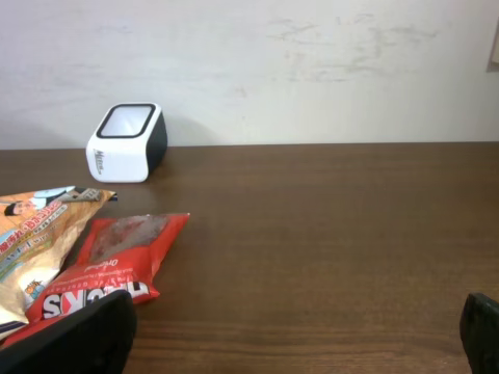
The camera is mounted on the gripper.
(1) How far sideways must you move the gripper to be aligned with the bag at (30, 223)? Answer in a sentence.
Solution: The lateral move that lines the hand up with the bag at (30, 223) is 0.247 metres to the left.
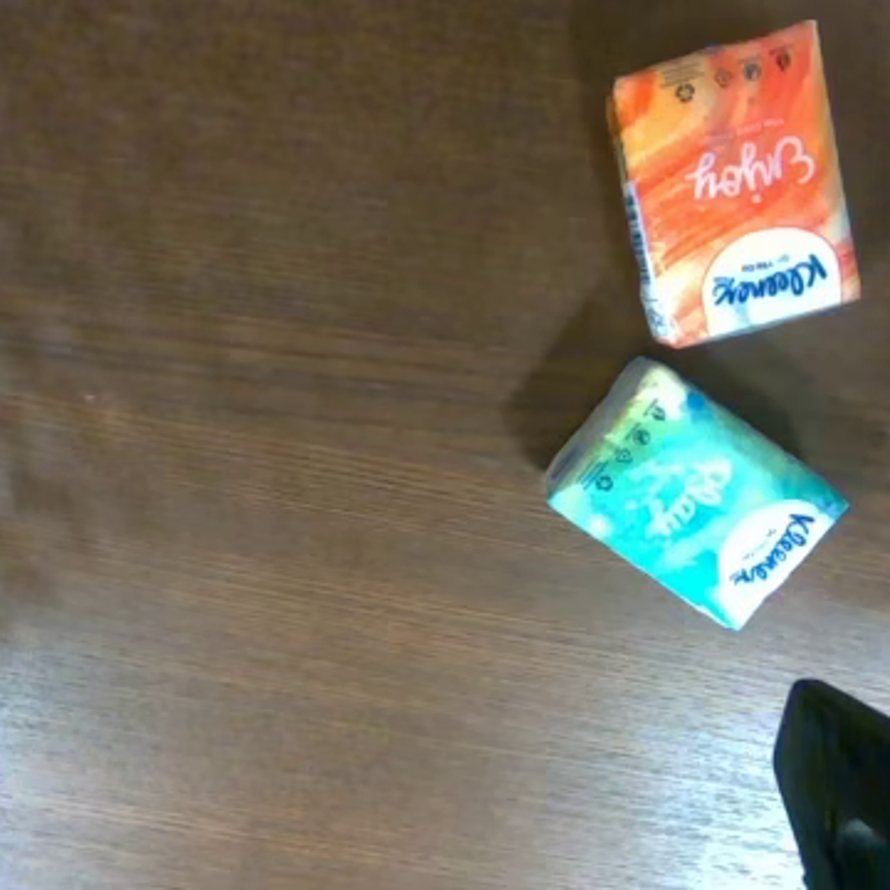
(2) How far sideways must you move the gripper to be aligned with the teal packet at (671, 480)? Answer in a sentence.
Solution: The lateral move that lines the hand up with the teal packet at (671, 480) is 0.082 metres to the right.
